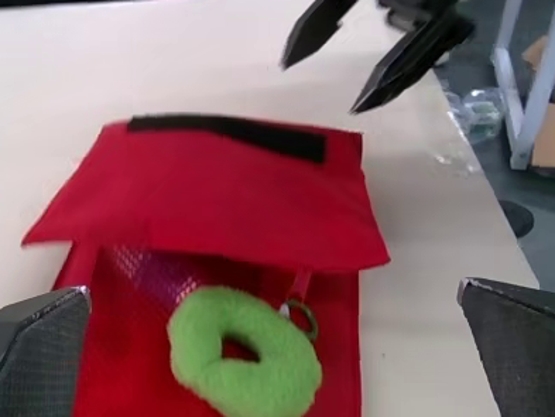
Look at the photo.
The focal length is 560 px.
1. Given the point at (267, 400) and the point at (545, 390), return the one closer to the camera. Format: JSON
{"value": "point at (545, 390)"}
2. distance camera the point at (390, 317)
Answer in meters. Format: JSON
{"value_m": 0.30}
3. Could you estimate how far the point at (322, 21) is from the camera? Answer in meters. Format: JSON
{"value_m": 0.36}
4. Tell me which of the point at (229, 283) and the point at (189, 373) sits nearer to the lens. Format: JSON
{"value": "point at (189, 373)"}
